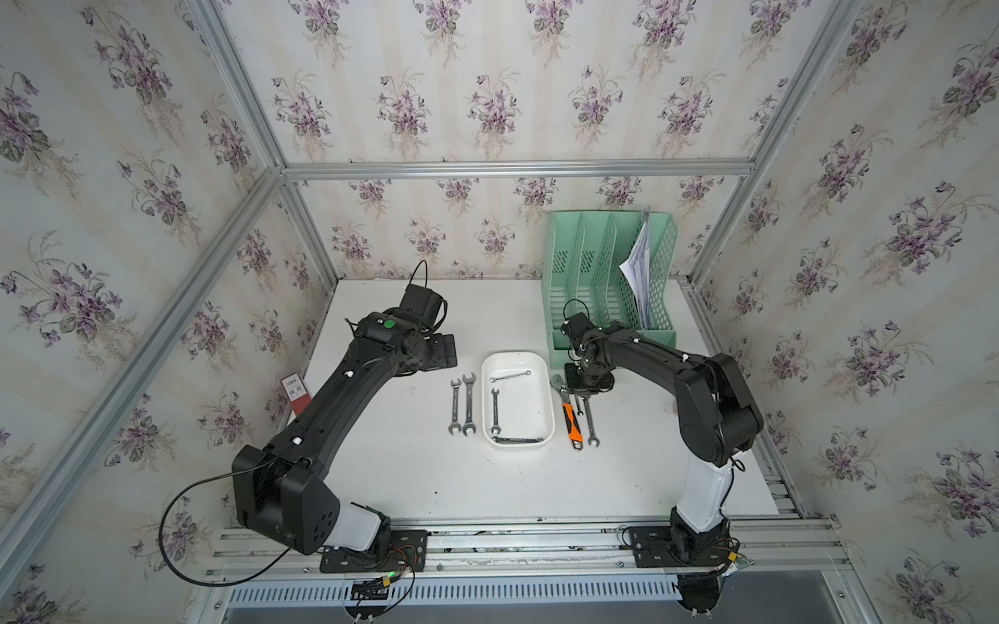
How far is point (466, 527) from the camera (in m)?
0.782
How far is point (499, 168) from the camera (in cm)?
99.2
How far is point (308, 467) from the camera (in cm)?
41.2
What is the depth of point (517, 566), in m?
0.737
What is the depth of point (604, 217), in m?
1.035
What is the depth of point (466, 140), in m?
0.943
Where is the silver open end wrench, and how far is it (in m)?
(593, 439), 0.894 m
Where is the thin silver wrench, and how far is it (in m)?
(496, 428), 0.904 m
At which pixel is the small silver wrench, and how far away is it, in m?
(455, 425), 0.915 m
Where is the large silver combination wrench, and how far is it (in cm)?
(470, 427), 91.0 cm
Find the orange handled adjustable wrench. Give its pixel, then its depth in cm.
(574, 433), 90.2 cm
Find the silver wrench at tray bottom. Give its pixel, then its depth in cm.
(500, 440), 88.9 cm
